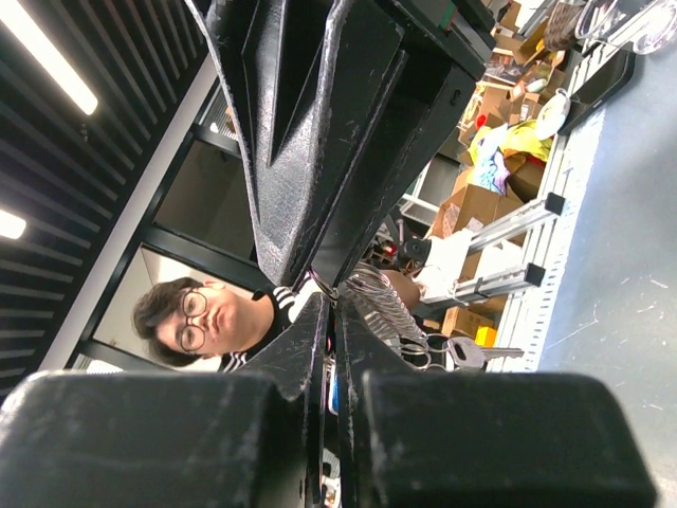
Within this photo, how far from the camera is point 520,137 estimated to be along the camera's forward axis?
2.266 metres

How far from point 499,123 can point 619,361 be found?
8.832 ft

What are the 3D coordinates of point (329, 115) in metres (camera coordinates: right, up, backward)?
(-0.002, 0.032, -0.097)

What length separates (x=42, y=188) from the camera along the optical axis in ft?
9.044

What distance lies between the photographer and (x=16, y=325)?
296.5 centimetres

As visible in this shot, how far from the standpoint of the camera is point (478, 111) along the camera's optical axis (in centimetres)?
308.8

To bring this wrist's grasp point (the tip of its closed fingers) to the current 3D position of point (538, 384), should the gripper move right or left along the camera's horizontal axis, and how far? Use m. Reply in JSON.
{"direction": "right", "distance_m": 0.019}

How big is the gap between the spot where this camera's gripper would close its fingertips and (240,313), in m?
0.820

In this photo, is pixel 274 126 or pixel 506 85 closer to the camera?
pixel 274 126

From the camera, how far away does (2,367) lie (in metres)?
2.966

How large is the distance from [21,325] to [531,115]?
149.40 inches

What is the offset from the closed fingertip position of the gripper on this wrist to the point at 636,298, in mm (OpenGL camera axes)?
(298, -27, -260)

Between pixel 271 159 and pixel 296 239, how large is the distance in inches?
0.97

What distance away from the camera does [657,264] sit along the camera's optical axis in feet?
1.319

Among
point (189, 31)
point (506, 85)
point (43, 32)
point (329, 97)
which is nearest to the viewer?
point (329, 97)

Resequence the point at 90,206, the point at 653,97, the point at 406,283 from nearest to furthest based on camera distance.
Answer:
the point at 653,97
the point at 406,283
the point at 90,206

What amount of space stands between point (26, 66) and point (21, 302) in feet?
5.271

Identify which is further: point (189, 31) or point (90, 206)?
point (189, 31)

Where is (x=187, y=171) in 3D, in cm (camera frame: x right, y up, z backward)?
(-148.6, 79.5, -402.8)

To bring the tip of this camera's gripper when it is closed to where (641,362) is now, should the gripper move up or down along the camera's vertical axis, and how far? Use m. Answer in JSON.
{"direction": "down", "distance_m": 0.082}

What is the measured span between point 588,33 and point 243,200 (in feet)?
12.066

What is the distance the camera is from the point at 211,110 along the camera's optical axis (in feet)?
13.302

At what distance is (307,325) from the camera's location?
0.356 ft

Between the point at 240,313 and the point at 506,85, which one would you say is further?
the point at 506,85

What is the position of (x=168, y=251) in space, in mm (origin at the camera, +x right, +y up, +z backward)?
(-1568, 20, -3779)

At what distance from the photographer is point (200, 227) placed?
3964 mm
